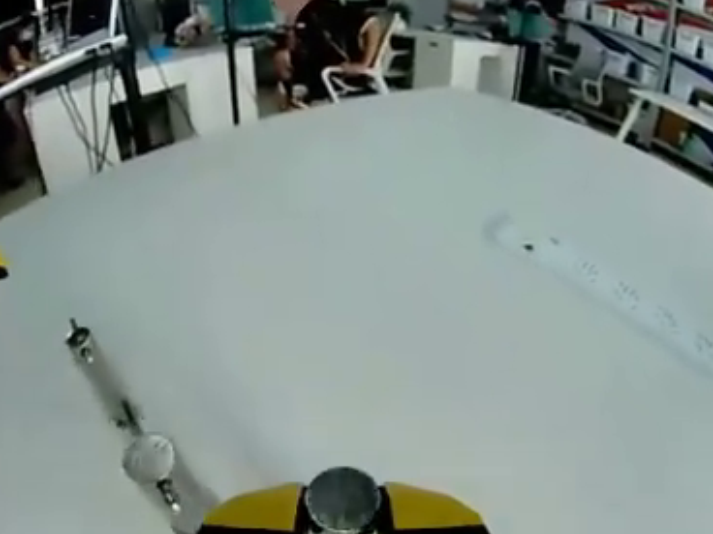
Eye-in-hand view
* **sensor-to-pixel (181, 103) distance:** 1843 millimetres
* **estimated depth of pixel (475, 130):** 614 millimetres
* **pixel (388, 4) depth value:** 4320 millimetres
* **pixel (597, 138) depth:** 694 millimetres
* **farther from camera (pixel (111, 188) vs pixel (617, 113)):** pixel (617, 113)
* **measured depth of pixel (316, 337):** 241 millimetres
